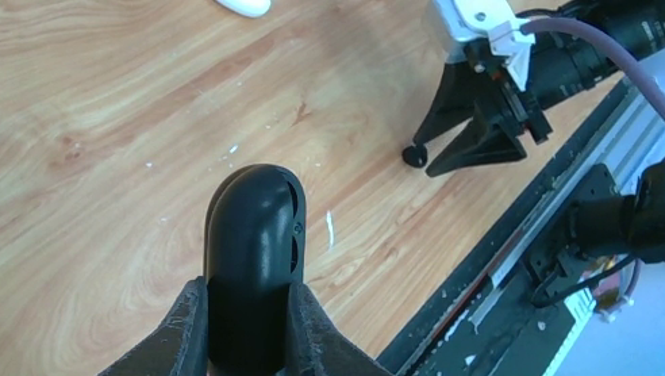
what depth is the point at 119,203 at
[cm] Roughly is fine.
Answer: 38 cm
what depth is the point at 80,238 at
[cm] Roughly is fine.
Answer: 36 cm
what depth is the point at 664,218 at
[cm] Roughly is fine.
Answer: 58 cm
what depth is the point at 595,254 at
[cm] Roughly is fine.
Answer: 66 cm
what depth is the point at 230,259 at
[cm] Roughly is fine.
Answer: 14 cm
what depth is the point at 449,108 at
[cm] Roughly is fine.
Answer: 49 cm
